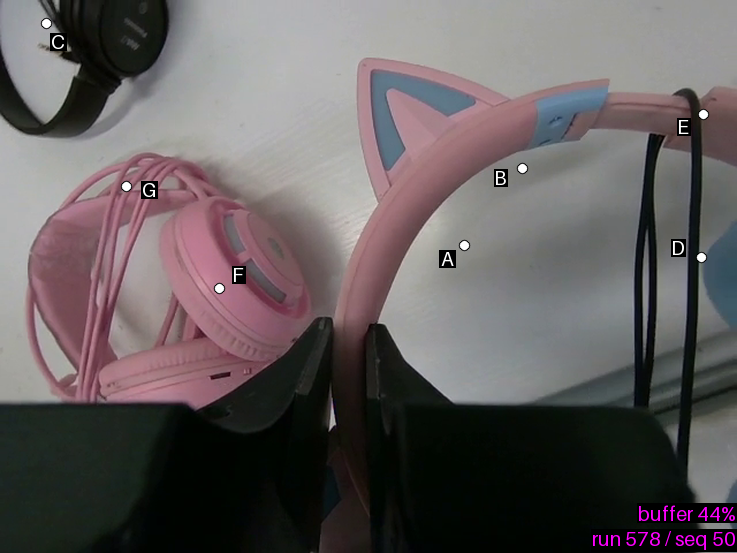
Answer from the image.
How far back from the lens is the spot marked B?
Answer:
28.9 centimetres
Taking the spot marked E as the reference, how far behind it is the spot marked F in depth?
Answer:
10.4 centimetres
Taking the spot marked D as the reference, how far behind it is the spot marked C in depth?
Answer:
6.8 centimetres
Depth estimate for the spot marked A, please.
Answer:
30.3 centimetres
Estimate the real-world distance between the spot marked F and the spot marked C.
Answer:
28.5 centimetres
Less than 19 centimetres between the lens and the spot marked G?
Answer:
no
